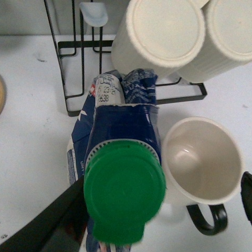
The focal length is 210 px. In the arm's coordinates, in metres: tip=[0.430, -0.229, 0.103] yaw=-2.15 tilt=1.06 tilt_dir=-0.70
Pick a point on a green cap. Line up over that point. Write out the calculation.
Green cap: at (124, 197)
Going straight down, the gripper lands at: (116, 218)
Gap right in the image ≈ -0.022 m (measured in the arm's xy plane; from this camera angle, the point appears right of the landing spot)
Gap up in the image ≈ -0.016 m (measured in the arm's xy plane; from this camera angle, the point appears above the landing spot)
Image right, in the arm's axes = (cos(yaw), sin(yaw)) = (cos(-2.15), sin(-2.15)) = (-0.547, -0.837)
Image up, in the arm's axes = (-sin(yaw), cos(yaw)) = (0.837, -0.547)
Move = gap right * image right + gap up * image up = -0.022 * (-0.547, -0.837) + (-0.016) * (0.837, -0.547) = (-0.001, 0.027) m
Goal = tip + move = (0.430, -0.229) + (-0.001, 0.027) = (0.429, -0.202) m
Length of the move = sqrt((-0.001)^2 + 0.027^2) = 0.027 m
Lined up before moving (within 0.02 m)? 0.027 >= 0.02, so no
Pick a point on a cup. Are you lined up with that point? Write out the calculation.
Cup: at (202, 160)
Going straight down, the gripper lands at: (116, 218)
Gap right in the image ≈ 0.114 m
Gap up in the image ≈ 0.078 m
Image right, in the arm's axes = (cos(yaw), sin(yaw)) = (cos(-2.15), sin(-2.15)) = (-0.547, -0.837)
Image up, in the arm's axes = (-sin(yaw), cos(yaw)) = (0.837, -0.547)
Move = gap right * image right + gap up * image up = 0.114 * (-0.547, -0.837) + 0.078 * (0.837, -0.547) = (0.003, -0.138) m
Goal = tip + move = (0.430, -0.229) + (0.003, -0.138) = (0.433, -0.367) m
Length of the move = sqrt(0.003^2 + (-0.138)^2) = 0.138 m
Lined up (within 0.02 m)? 0.138 >= 0.02, so no
